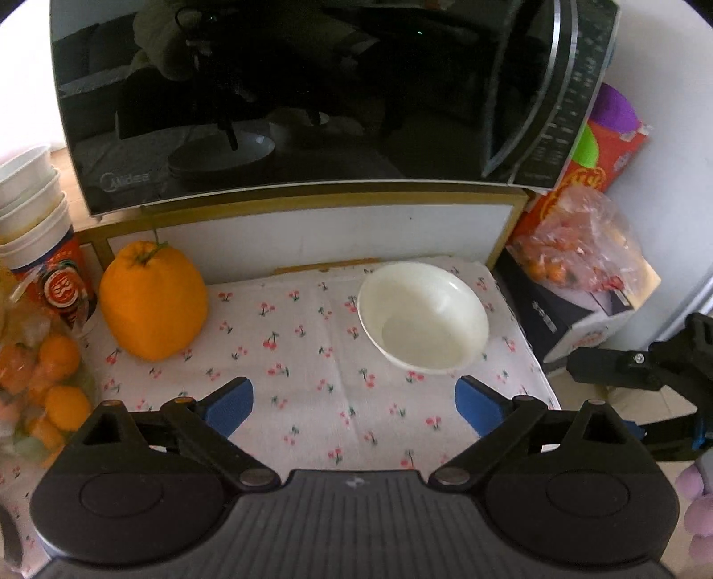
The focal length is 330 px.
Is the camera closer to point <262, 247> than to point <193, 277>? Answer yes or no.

no

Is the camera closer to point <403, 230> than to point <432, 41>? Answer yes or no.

no

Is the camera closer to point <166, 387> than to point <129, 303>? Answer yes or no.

no

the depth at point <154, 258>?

210 mm

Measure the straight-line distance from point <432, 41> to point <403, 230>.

210 mm

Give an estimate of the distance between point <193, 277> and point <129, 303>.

59 mm

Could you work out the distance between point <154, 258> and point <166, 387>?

105 mm

